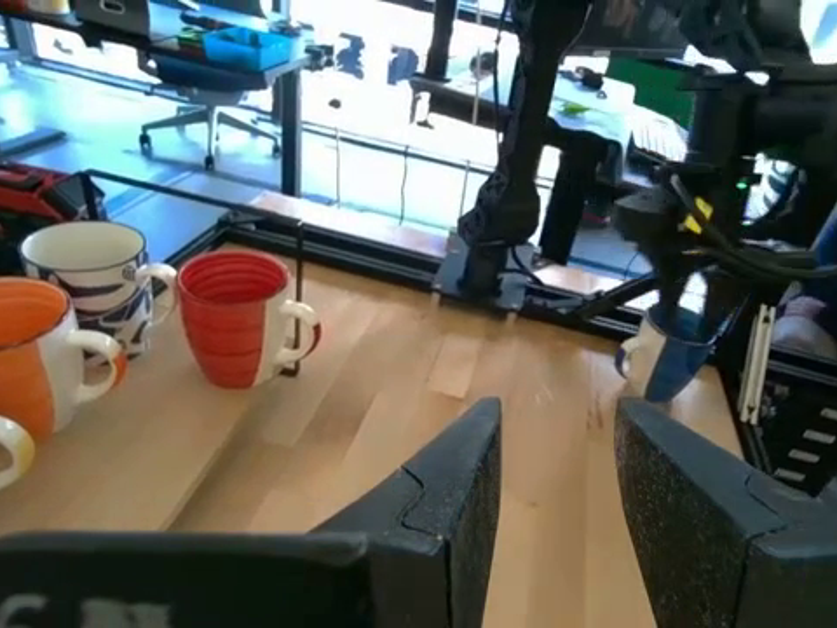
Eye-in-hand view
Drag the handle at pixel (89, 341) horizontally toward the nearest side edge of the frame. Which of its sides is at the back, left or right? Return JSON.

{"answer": "right"}

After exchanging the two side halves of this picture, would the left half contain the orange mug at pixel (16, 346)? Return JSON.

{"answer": "no"}

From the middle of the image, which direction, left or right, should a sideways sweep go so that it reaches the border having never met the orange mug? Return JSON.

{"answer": "right"}

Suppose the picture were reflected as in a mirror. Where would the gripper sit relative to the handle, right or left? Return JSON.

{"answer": "left"}

